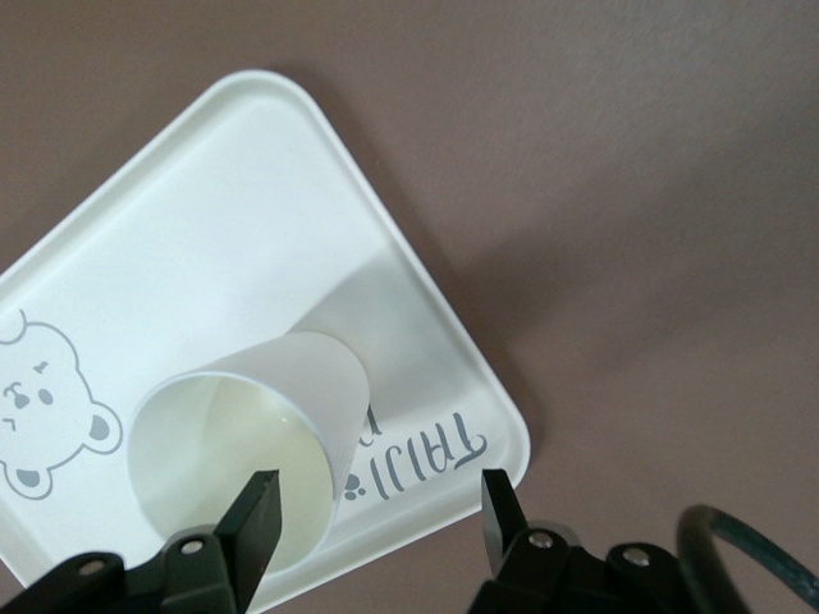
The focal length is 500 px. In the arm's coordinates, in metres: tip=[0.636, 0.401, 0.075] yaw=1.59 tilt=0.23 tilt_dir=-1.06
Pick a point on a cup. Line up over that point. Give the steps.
Cup: pixel (286, 377)
Going straight down, the gripper lands at: (418, 401)
Gap right in the image ≈ -0.032 m
Gap up in the image ≈ 0.036 m
Image right, in the arm's axes = (cos(yaw), sin(yaw)) = (cos(1.59), sin(1.59)) = (-0.019, 1.000)
Image up, in the arm's axes = (-sin(yaw), cos(yaw)) = (-1.000, -0.019)
Move = gap right · image right + gap up · image up = -0.032 · (-0.019, 1.000) + 0.036 · (-1.000, -0.019) = (-0.035, -0.033) m
New position = tip + move = (0.636, 0.401) + (-0.035, -0.033) = (0.601, 0.368) m
Length of the move = √((-0.035)² + (-0.033)²) = 0.048 m
Lined up before moving (within 0.02 m)? 0.048 ≥ 0.02, so no
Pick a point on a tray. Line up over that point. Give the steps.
Tray: pixel (243, 230)
Going straight down, the gripper lands at: (418, 401)
Gap right in the image ≈ -0.081 m
Gap up in the image ≈ 0.080 m
Image right, in the arm's axes = (cos(yaw), sin(yaw)) = (cos(1.59), sin(1.59)) = (-0.019, 1.000)
Image up, in the arm's axes = (-sin(yaw), cos(yaw)) = (-1.000, -0.019)
Move = gap right · image right + gap up · image up = -0.081 · (-0.019, 1.000) + 0.080 · (-1.000, -0.019) = (-0.078, -0.083) m
New position = tip + move = (0.636, 0.401) + (-0.078, -0.083) = (0.558, 0.318) m
Length of the move = √((-0.078)² + (-0.083)²) = 0.114 m
Lined up before moving (within 0.02 m)? 0.114 ≥ 0.02, so no
